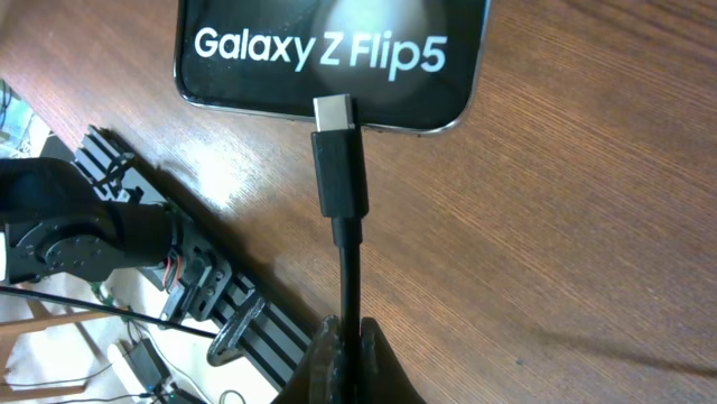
I'd like the distance from the camera to the point at column 652, row 166. In mm, please. Number only. Answer: 241
How far is it from the point at column 96, row 223 over to the point at column 392, row 152? In mm, please. Number only. Answer: 241
how far away is the point at column 268, row 57 from the camera in this shot
In mm, please. Number only. Answer: 79
What's the length of the vector from the point at column 699, row 162 to the point at column 652, row 166? In mm, please. Number only. Answer: 24
how far away is the point at column 96, row 223 from the camera in this shot
In mm, please. Number only. Answer: 277
